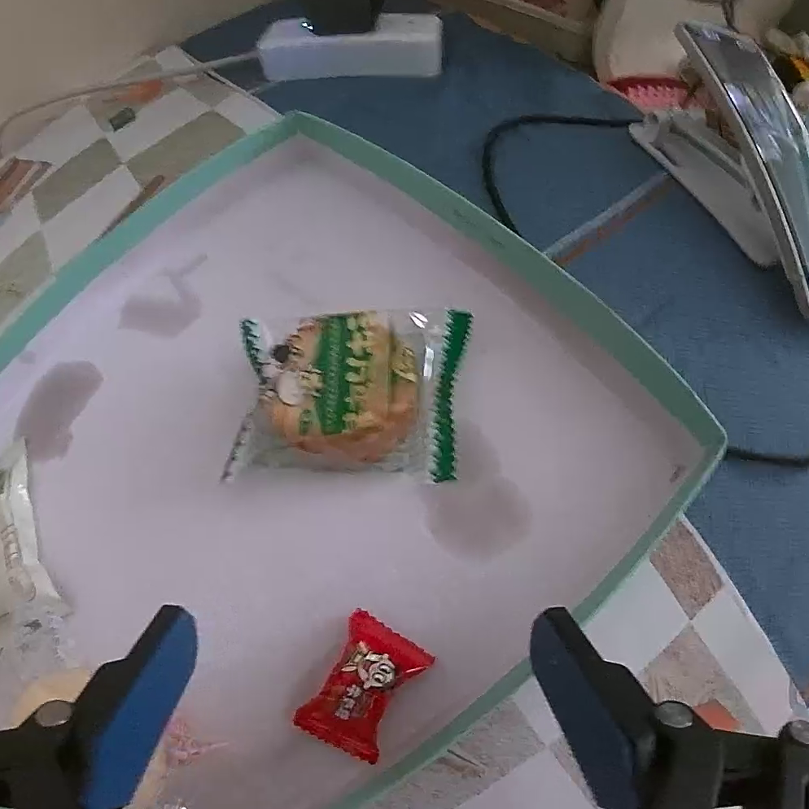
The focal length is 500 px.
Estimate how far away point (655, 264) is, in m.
0.182
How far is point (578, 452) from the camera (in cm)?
16.2
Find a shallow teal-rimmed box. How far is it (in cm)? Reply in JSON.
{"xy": [567, 376], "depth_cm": 17.0}
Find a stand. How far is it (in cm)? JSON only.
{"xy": [719, 195], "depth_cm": 18.3}
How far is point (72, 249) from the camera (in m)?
0.229
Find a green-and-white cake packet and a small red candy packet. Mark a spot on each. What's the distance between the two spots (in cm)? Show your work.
Green-and-white cake packet: pixel (351, 390), depth ~ 15.4 cm
Small red candy packet: pixel (363, 687), depth ~ 13.9 cm
Offset in the image plane ~ 8.9 cm
Depth offset = 15.4 - 13.9 = 1.5 cm
Distance = sqrt(offset in the image plane**2 + depth offset**2) = sqrt(8.9**2 + 1.5**2) = 9.0 cm
